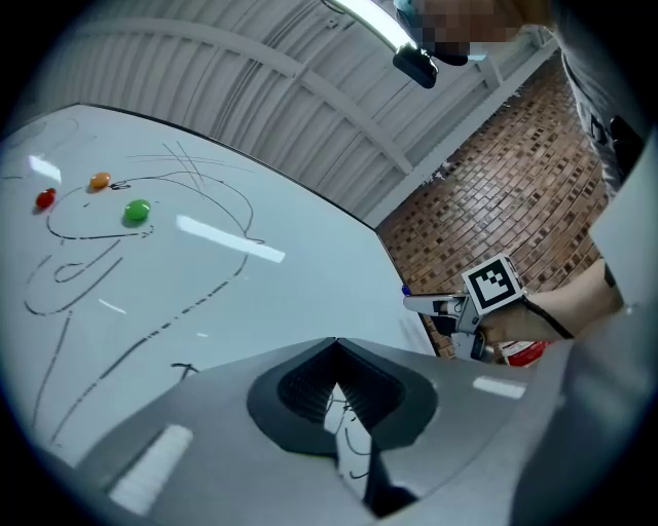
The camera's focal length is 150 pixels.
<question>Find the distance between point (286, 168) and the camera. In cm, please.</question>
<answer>136.6</answer>
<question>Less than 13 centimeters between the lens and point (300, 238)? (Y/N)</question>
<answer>N</answer>
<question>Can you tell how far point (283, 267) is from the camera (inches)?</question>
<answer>7.4</answer>
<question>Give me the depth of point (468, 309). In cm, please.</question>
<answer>17.0</answer>
